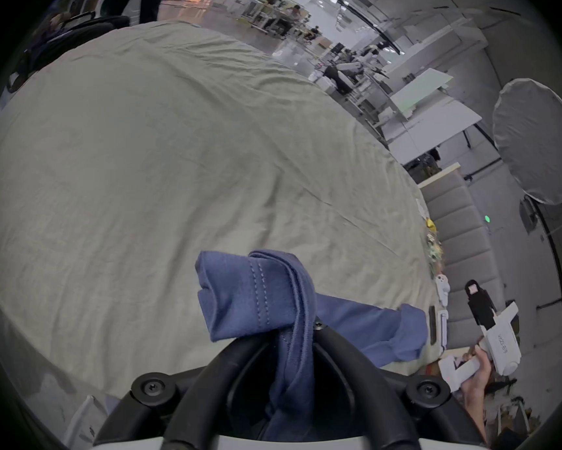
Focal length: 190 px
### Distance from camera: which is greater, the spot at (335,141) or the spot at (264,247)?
the spot at (335,141)

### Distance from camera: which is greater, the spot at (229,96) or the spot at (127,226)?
the spot at (229,96)

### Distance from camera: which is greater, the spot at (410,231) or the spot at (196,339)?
the spot at (410,231)

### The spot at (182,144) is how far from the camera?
roughly 9.8 inches

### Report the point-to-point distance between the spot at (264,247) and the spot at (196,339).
roughly 5.9 inches

